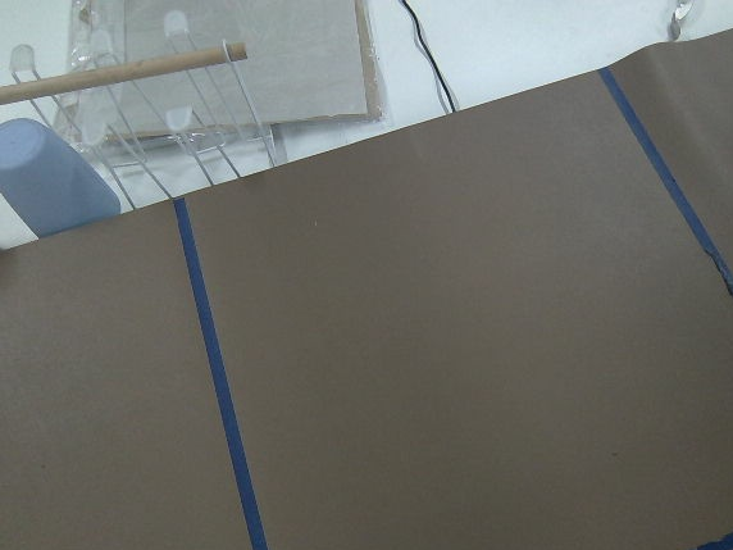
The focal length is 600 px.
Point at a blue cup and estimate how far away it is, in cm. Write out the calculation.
Position in the image: (50, 178)
Edge pixels: (14, 211), (76, 152)
Apparent size = √((76 - 14)² + (211 - 152)²) = 86 px
True size ≈ 7.2 cm
Depth = focal length × true size / apparent size = 600 × 7.2 / 86 = 50.2 cm
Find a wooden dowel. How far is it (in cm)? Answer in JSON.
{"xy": [114, 73], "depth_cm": 47.6}
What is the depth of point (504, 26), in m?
0.70
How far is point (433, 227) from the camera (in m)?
0.50
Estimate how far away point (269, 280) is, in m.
0.49
